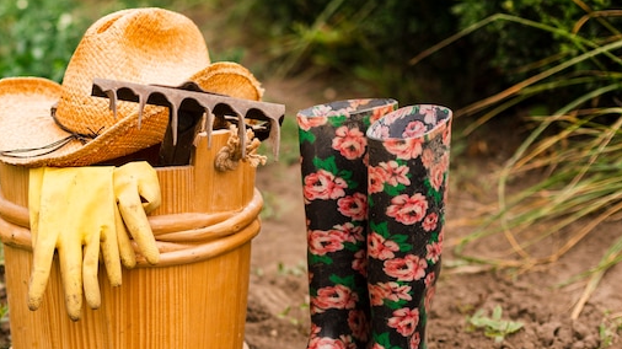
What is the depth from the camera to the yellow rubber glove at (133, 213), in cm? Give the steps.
Edge pixels: (135, 162), (149, 264)
Real span across the view: about 20.9 cm
Apparent span = sqrt((149 - 135)^2 + (264 - 162)^2) = 103 px
Focal length: about 1030 px
Distance from the camera = focal length * real span / apparent span = 1030 * 20.9 / 103 = 209.0 cm
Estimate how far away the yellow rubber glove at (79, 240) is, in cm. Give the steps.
Edge pixels: (74, 167), (74, 319)
Real span across the view: about 30.9 cm
Apparent span = 319 - 167 = 152 px
Distance from the camera = focal length * real span / apparent span = 1030 * 30.9 / 152 = 209.4 cm
